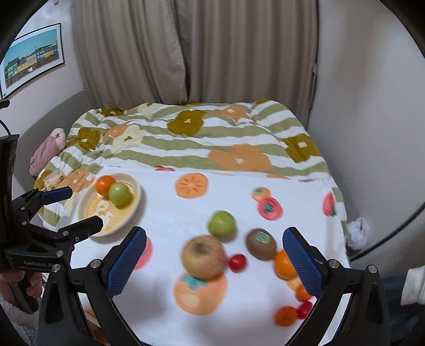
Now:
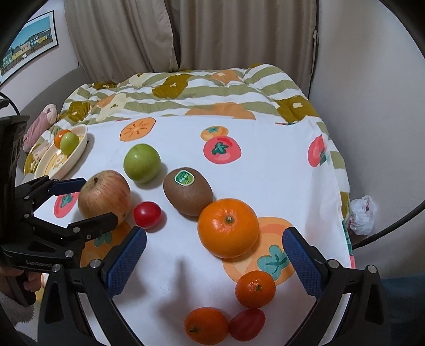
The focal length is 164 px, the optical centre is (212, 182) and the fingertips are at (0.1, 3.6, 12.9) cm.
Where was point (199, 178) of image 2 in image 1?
[270, 236]
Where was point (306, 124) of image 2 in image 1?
[321, 182]
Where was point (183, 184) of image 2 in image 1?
[264, 242]
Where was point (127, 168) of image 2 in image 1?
[211, 230]
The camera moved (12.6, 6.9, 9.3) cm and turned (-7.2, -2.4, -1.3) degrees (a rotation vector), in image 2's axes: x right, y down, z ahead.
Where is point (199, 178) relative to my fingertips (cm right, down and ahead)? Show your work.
Same point in image 1: (270, 236)
Lens distortion: too large to triangulate
Depth: about 17.7 cm
Right of the camera = (x - centre x) * depth / focal length = (199 - 212) * 17.7 / 164 = -1.4 cm
Down from the camera = (y - centre y) * depth / focal length = (178 - 182) * 17.7 / 164 = -0.4 cm
From the fingertips = (right, down, depth) - fingertips = (-1.4, -0.4, 17.7) - (0.1, 3.6, 12.9) = (-1.5, -4.0, 4.8) cm
Between the fingers? no
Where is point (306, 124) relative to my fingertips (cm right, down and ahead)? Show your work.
Same point in image 1: (321, 182)
Lens distortion: too large to triangulate
Depth: about 25.3 cm
Right of the camera: about 17.4 cm
Down from the camera: about -10.7 cm
From the fingertips = (right, down, depth) - fingertips = (17.4, -10.7, 25.3) - (0.1, 3.6, 12.9) = (17.3, -14.3, 12.4) cm
Between the fingers? no
